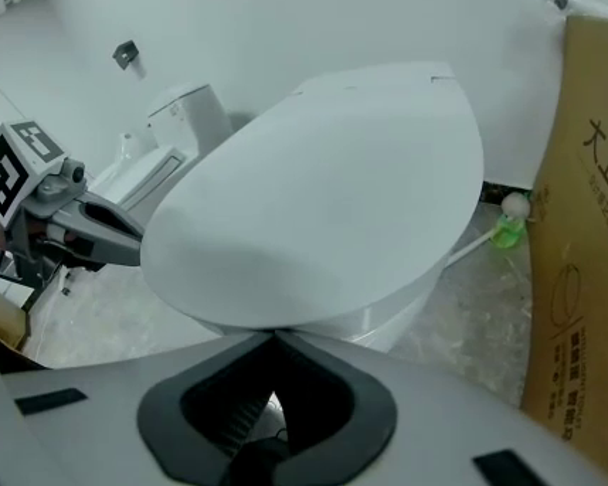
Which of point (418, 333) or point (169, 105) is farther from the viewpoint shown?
point (169, 105)

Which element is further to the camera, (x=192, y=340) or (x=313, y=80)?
(x=192, y=340)

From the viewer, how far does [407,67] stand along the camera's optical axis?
0.403 metres

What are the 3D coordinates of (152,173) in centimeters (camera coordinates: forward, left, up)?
(61.8, 52.8, 24.0)

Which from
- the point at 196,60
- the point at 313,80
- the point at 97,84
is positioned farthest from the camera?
the point at 97,84

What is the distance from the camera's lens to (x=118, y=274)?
1030 mm

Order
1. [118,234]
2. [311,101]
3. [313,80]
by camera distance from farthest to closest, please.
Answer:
1. [313,80]
2. [311,101]
3. [118,234]

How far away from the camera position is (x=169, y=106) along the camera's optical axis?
673 mm

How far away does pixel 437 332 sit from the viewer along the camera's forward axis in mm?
519

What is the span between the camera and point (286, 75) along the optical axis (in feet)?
2.270

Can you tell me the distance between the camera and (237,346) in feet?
0.293

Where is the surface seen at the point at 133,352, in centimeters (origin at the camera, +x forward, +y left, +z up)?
(66.2, 66.5, -45.7)

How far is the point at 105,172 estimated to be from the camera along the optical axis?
1208 millimetres

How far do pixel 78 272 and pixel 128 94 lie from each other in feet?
5.052

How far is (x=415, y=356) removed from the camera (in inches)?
19.65

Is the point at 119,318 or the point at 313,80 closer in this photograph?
the point at 313,80

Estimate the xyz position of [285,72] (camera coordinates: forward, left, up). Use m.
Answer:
(0.684, 0.055, 0.652)

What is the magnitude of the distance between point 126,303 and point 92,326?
29.2 cm

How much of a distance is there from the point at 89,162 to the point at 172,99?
5.766 feet

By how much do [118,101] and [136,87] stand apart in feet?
1.753

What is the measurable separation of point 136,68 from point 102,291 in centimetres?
148.2

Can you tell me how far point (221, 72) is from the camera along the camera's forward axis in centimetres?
77.5

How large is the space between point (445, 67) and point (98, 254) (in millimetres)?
689
